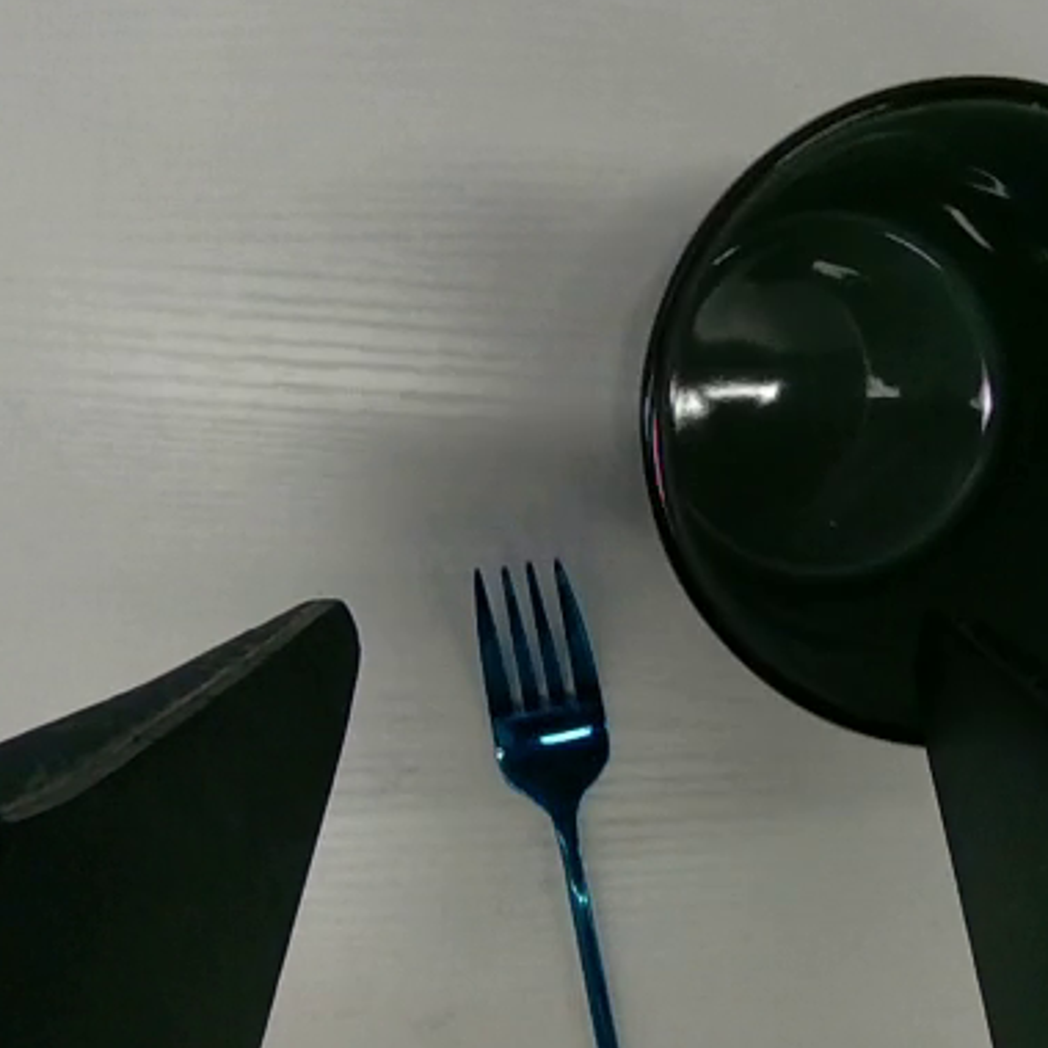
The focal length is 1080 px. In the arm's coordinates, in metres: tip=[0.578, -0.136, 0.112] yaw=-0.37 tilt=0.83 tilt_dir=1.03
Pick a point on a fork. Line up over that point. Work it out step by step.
Fork: at (550, 732)
Going straight down, the gripper lands at: (583, 557)
Gap right in the image ~ -0.007 m
Gap up in the image ~ -0.036 m
Image right, in the arm's axes = (cos(yaw), sin(yaw)) = (cos(-0.37), sin(-0.37)) = (0.932, -0.362)
Image up, in the arm's axes = (-sin(yaw), cos(yaw)) = (0.362, 0.932)
Move = gap right * image right + gap up * image up = -0.007 * (0.932, -0.362) + (-0.036) * (0.362, 0.932) = (-0.020, -0.031) m
New position = tip + move = (0.578, -0.136) + (-0.020, -0.031) = (0.558, -0.167) m
Length of the move = sqrt((-0.020)**2 + (-0.031)**2) = 0.037 m
Already lined up (within 0.02 m)? 0.037 >= 0.02, so no
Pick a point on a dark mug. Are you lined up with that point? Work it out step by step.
Dark mug: at (966, 376)
Going straight down, the gripper lands at: (583, 557)
Gap right in the image ~ 0.078 m
Gap up in the image ~ 0.038 m
Image right, in the arm's axes = (cos(yaw), sin(yaw)) = (cos(-0.37), sin(-0.37)) = (0.932, -0.362)
Image up, in the arm's axes = (-sin(yaw), cos(yaw)) = (0.362, 0.932)
Move = gap right * image right + gap up * image up = 0.078 * (0.932, -0.362) + 0.038 * (0.362, 0.932) = (0.086, 0.007) m
New position = tip + move = (0.578, -0.136) + (0.086, 0.007) = (0.664, -0.129) m
Length of the move = sqrt(0.086**2 + 0.007**2) = 0.086 m
Lined up (within 0.02 m)? 0.086 >= 0.02, so no
